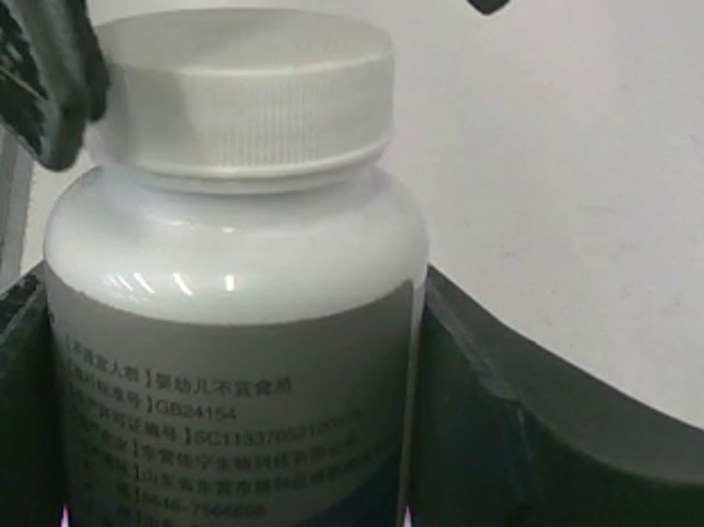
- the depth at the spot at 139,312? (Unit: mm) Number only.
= 98
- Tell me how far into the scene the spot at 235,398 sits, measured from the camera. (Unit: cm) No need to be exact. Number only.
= 10
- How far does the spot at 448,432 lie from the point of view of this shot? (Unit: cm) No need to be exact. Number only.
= 11
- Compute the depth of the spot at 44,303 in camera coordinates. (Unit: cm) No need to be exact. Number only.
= 12
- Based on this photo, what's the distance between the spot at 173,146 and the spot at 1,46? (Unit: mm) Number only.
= 21
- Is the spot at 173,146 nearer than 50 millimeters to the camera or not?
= No
